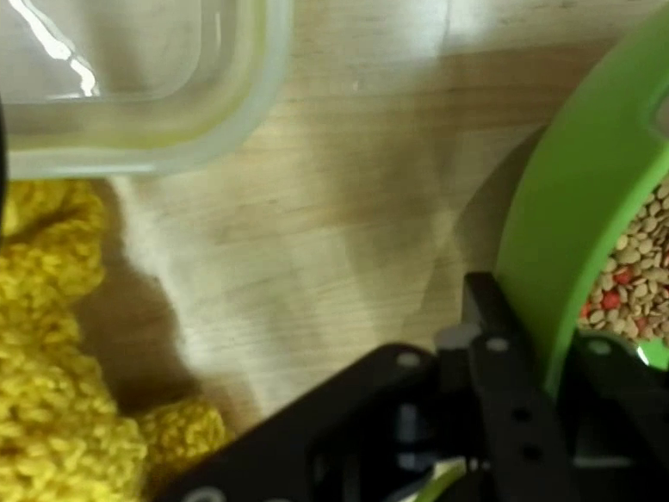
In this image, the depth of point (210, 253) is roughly 21.3 cm.
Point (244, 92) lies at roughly 15.2 cm from the camera.
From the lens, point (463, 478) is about 9.3 cm away.
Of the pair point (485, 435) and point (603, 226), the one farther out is point (603, 226).
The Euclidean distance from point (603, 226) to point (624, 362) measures 2.8 cm.
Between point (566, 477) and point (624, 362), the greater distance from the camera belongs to point (624, 362).
